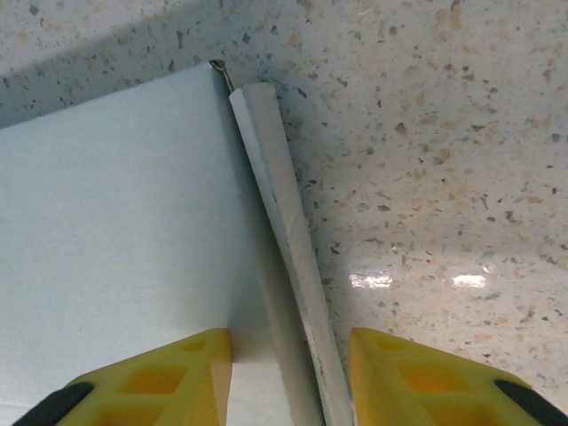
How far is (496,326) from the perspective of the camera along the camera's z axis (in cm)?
11.3

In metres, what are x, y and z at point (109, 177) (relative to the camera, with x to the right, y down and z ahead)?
(-0.049, -0.011, 0.097)

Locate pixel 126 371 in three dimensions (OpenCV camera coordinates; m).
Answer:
(-0.031, 0.031, 0.068)

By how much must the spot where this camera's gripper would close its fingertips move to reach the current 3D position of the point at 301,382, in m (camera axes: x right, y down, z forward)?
(0.003, 0.014, 0.009)

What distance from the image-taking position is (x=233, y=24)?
10.0cm

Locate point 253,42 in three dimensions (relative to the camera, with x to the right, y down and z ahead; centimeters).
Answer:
(-0.9, -5.1, 10.1)

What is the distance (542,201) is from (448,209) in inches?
0.95

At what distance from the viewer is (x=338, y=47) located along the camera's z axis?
0.10 metres

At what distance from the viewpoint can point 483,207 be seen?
10.0 cm

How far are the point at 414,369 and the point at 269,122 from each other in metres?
0.07

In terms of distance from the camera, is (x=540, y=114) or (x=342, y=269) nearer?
(x=540, y=114)

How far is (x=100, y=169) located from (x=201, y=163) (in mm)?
32

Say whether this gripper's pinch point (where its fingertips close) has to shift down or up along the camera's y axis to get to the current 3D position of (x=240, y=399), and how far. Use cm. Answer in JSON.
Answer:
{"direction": "down", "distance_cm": 2.0}

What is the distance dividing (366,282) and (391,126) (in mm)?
53

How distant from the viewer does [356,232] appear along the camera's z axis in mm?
114

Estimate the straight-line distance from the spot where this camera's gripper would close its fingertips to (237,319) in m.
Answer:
0.02

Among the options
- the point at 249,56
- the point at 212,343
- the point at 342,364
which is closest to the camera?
the point at 212,343

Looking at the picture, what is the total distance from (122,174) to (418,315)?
0.10m

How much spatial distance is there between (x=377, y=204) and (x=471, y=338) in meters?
0.06

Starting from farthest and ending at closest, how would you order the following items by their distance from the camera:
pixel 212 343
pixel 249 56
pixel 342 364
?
pixel 342 364, pixel 249 56, pixel 212 343

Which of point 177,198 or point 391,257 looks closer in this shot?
point 177,198

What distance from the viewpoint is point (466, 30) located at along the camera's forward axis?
0.09 m

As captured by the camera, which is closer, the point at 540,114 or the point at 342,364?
the point at 540,114

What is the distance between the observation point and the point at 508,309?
0.360 ft

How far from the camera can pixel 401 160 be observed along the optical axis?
0.10 m

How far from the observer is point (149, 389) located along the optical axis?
7.3cm

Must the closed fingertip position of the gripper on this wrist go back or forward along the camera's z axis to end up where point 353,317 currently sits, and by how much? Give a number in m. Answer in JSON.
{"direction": "forward", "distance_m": 0.034}
